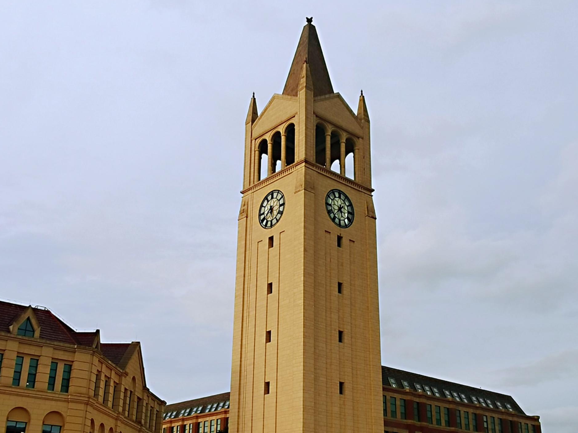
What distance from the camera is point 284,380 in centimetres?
5724

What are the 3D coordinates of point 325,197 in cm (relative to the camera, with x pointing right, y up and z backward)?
(335, 166, -6402)

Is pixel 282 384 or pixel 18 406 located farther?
pixel 282 384

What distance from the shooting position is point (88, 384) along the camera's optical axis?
49.2 metres

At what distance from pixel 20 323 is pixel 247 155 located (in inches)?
1206

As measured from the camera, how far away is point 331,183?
65.5 m

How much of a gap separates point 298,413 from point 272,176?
22860mm

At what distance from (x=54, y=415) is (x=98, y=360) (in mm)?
5377

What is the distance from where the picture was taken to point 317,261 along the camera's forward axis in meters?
60.8

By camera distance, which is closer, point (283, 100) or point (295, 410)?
point (295, 410)

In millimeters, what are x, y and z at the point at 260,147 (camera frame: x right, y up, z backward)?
(-2964, 7007, -72586)

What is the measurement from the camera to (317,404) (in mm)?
55830

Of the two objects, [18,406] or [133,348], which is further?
[133,348]

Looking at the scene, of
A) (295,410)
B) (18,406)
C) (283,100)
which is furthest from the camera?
(283,100)

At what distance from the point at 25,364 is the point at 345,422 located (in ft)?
84.4

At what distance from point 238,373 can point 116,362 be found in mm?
10607

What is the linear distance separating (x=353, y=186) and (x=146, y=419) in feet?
99.7

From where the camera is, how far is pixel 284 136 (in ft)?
225

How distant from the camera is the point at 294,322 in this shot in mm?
58160

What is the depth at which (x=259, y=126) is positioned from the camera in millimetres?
71560

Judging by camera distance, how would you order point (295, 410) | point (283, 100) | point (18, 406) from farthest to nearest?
1. point (283, 100)
2. point (295, 410)
3. point (18, 406)

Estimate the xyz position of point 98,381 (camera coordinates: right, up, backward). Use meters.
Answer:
(-14.08, -12.19, -51.51)

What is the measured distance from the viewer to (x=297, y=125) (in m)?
66.5
